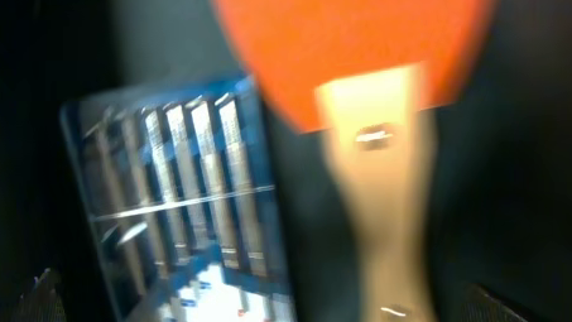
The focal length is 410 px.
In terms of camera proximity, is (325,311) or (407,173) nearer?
(407,173)

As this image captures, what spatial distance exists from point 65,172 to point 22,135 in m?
0.02

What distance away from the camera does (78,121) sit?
160 millimetres

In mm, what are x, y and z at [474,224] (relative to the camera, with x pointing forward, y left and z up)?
(182, -80, -27)

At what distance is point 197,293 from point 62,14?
0.13m

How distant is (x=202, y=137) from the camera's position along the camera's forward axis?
0.17 meters

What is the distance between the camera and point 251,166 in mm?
171

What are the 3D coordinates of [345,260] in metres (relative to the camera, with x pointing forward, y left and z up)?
(0.183, -0.026, -0.044)

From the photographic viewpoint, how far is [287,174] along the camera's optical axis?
0.17 meters

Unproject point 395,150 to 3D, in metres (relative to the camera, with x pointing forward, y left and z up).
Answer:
(0.160, -0.042, 0.004)

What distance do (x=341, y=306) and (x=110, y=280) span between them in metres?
0.10

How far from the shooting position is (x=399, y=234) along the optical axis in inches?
6.73

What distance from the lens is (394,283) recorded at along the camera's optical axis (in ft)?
0.58

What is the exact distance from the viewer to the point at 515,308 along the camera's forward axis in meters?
0.08

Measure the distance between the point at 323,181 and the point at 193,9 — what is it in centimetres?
8.7

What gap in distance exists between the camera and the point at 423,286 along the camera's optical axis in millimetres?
183

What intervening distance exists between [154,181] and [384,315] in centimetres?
11.6

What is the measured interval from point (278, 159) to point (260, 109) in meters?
0.02

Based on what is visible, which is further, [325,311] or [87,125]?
[325,311]

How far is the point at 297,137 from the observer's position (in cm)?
17.1

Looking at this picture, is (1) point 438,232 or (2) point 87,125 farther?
(1) point 438,232
